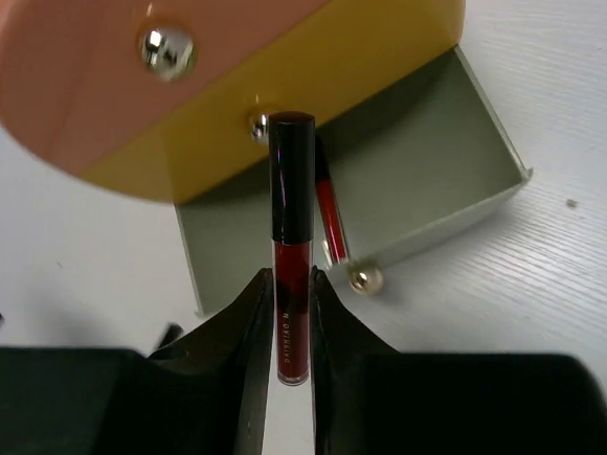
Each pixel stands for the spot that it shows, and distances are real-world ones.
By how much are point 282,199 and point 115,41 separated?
0.097m

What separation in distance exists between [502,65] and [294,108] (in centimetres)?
17.9

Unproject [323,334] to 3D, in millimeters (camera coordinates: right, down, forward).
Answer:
(4, 23, 88)

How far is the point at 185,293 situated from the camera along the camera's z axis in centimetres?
40.4

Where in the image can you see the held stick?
(291, 186)

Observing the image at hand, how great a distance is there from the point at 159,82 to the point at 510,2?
27.3 centimetres

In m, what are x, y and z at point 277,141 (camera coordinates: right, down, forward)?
(-0.007, -0.024, 0.117)

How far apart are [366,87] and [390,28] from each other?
0.041 meters

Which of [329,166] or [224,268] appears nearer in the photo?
[224,268]

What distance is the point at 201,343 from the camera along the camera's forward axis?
0.268ft

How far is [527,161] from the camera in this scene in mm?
284

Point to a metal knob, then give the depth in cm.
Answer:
(166,50), 15.5 cm

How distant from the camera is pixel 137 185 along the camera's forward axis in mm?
257

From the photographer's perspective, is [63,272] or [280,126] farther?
[63,272]

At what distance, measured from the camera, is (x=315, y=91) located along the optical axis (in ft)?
0.719

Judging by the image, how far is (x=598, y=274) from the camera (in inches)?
10.09

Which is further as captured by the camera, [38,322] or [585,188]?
[38,322]

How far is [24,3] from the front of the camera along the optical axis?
138 mm

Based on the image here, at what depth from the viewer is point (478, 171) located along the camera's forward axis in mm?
235

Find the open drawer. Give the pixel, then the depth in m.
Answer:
[436,155], 0.273 m
